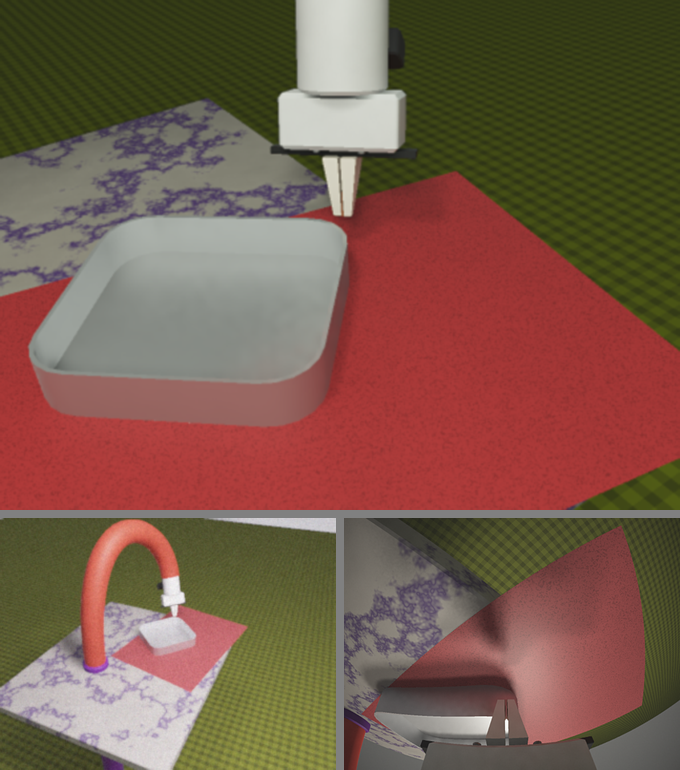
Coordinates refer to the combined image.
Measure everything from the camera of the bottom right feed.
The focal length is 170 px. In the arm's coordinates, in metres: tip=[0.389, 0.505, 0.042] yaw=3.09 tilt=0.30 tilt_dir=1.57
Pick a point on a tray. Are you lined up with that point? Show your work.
Tray: pixel (442, 707)
Where the gripper would land: (505, 674)
Offset right in the picture ≈ -0.063 m
Offset up in the picture ≈ -0.020 m
Picture right, in the arm's axes = (cos(yaw), sin(yaw)) = (cos(3.09), sin(3.09)) = (-0.999, 0.052)
Picture up, in the arm's axes = (-sin(yaw), cos(yaw)) = (-0.052, -0.999)
Move = offset right × picture right + offset up × picture up = -0.063 × (-0.999, 0.052) + (-0.020) × (-0.052, -0.999) = (0.064, 0.017) m
Goal = tip + move = (0.389, 0.505) + (0.064, 0.017) = (0.453, 0.522) m
Length of the move = √(0.064² + 0.017²) = 0.066 m
Lined up (within 0.02 m)? 0.066 ≥ 0.02, so no
